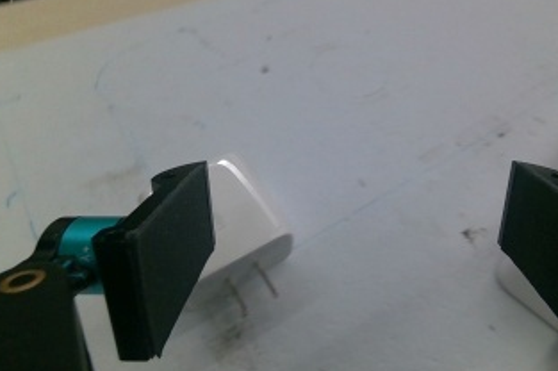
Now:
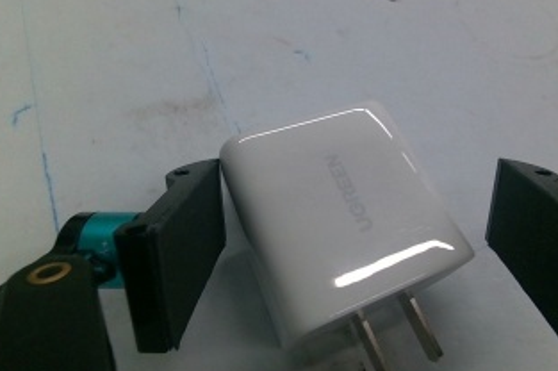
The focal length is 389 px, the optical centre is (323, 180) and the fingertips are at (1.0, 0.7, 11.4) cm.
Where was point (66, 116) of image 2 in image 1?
[42, 195]
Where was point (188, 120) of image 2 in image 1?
[123, 183]
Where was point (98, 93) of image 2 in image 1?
[61, 176]
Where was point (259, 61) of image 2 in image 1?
[169, 134]
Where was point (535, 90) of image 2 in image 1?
[366, 118]
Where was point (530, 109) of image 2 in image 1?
[362, 132]
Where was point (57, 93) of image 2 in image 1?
[34, 181]
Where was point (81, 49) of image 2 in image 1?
[45, 148]
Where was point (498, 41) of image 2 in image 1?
[341, 88]
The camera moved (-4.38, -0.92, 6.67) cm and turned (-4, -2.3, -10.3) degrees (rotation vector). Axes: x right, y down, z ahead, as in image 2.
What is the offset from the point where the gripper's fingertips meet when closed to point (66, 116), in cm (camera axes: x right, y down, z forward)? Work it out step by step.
In image 1: (42, 195)
Lens distortion: small
Corrected for the turn = (42, 195) rotated by (4, 2.3, 10.3) degrees = (68, 120)
Parallax in y = 120 − 116 = 4 px, too small to triangulate
Estimated depth ≈ 11.9 cm
Right of the camera = (x − centre x) × depth / focal length = (66 − 323) × 11.9 / 389 = -7.9 cm
Down from the camera = (y − centre y) × depth / focal length = (116 − 180) × 11.9 / 389 = -2.0 cm
From the fingertips = (right, down, depth) − fingertips = (-7.9, -2.0, 11.9) − (1.0, 0.7, 11.4) = (-8.9, -2.7, 0.5) cm
Would the fingertips close on that exact spot? no
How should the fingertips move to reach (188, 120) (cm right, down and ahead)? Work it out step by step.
In image 1: (123, 183)
Lens distortion: small
Corrected for the turn = (123, 183) rotated by (4, 2.3, 10.3) degrees = (146, 122)
Parallax in x = 146 − 188 = -42 px
Pixels from centre = 146 − 323 = -177 px
Depth = (focal length × move right − pixels from centre × move ahead) / parallax = (389 × (-4.38) − (-177) × 6.67) / (-42) = (-1703.82 − (-1180.59)) / (-42) = -523.23 / (-42) = 12.5 cm
Right of the camera = (x − centre x) × depth / focal length = (188 − 323) × 12.5 / 389 = -4.3 cm
Down from the camera = (y − centre y) × depth / focal length = (120 − 180) × 12.5 / 389 = -1.9 cm
From the fingertips = (right, down, depth) − fingertips = (-4.3, -1.9, 12.5) − (1.0, 0.7, 11.4) = (-5.3, -2.6, 1.1) cm
Would the fingertips close on that exact spot? no
